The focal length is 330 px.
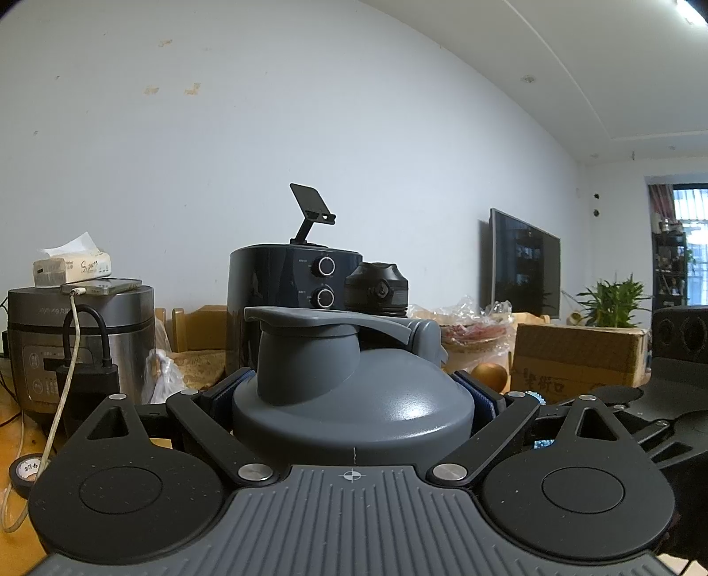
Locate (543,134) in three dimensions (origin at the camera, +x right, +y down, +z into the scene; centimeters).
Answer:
(158.4, -135.7, 213.5)

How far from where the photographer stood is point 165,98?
0.760 m

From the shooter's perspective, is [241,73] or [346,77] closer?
[241,73]

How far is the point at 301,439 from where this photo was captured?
8.1 cm

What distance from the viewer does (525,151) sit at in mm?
1915

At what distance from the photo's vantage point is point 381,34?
47.34 inches

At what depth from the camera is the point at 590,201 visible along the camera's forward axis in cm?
261.7

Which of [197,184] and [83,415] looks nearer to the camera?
[83,415]

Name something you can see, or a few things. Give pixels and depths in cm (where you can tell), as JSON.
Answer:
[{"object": "dark air fryer", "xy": [287, 301]}, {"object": "cardboard box", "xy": [575, 359], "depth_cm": 43.8}]

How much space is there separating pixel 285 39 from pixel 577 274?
2.858 m

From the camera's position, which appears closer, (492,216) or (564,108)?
(492,216)

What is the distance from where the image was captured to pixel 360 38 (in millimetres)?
1139

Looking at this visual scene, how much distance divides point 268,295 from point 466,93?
5.636ft

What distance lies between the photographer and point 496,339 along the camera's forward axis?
0.648 m

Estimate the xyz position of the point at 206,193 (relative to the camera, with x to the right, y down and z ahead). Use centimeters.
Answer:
(-42.7, -31.1, 87.5)

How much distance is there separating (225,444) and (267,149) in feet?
3.496

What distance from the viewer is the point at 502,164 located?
5.645ft
